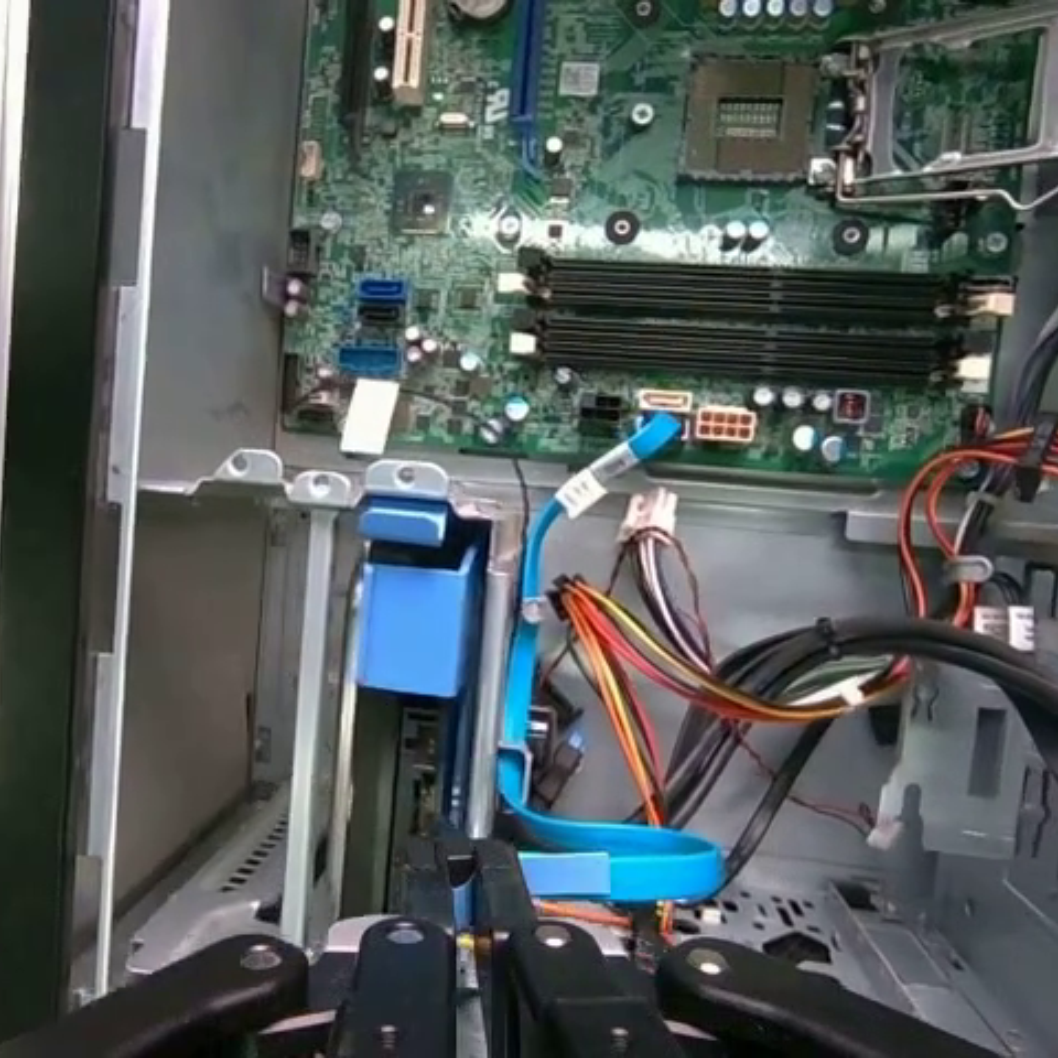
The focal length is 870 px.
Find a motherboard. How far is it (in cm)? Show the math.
Pixel: (583, 219)
Edges: (296, 200), (1015, 249)
Span in the image = sqrt((1015 - 296)^2 + (249 - 200)^2) = 721 px
True span ≈ 24.6 cm
Depth = focal length * true span / span in the image = 870 * 24.6 / 721 = 29.7 cm
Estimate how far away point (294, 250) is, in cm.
32.0
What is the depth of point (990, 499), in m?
0.271
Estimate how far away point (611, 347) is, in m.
0.304
